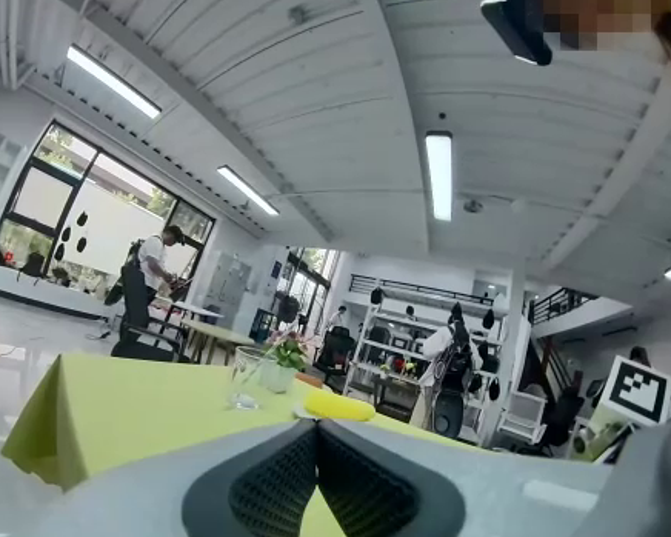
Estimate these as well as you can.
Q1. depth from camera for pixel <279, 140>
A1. 261.9cm.

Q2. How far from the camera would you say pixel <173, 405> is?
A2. 24.9cm.

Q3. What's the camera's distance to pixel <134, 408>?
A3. 19.7cm.

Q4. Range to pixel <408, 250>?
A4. 415.8cm.

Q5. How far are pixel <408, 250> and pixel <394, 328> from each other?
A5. 151.7cm.

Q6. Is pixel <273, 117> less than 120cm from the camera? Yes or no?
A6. No.

